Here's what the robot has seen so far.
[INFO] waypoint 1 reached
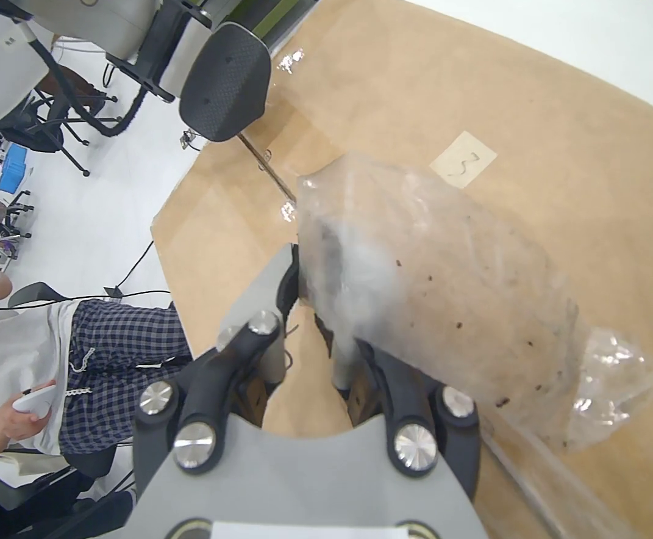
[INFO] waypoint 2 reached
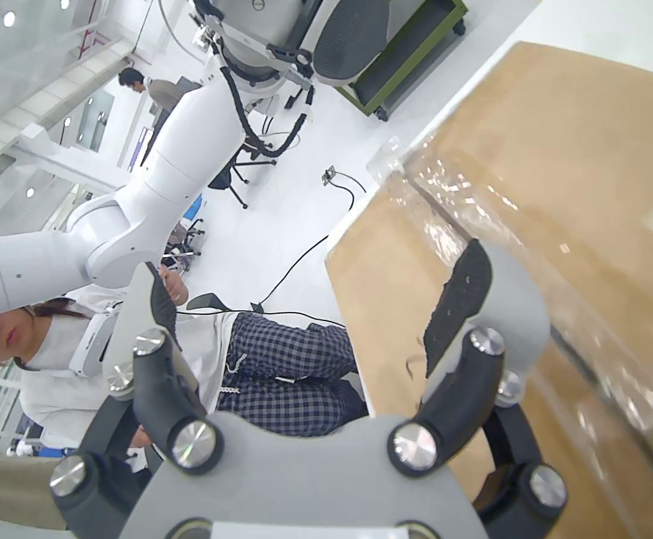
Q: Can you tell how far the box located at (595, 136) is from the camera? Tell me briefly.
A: Somewhere near 13.8 centimetres.
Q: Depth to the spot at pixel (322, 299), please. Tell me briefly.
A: 158.5 centimetres or so.
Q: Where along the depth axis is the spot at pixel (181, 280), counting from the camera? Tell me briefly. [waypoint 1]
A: About 21.4 centimetres.
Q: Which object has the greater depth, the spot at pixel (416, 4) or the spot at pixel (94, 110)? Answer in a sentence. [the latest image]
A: I'd go with the spot at pixel (94, 110).
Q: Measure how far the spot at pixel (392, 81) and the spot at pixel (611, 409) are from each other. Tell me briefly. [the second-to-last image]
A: Best guess: 15.9 centimetres.
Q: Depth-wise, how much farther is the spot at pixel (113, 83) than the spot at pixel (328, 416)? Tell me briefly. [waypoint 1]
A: Looks like 229.3 centimetres.
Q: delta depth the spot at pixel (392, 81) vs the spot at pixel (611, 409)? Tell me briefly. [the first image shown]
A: Estimated 6.1 centimetres.
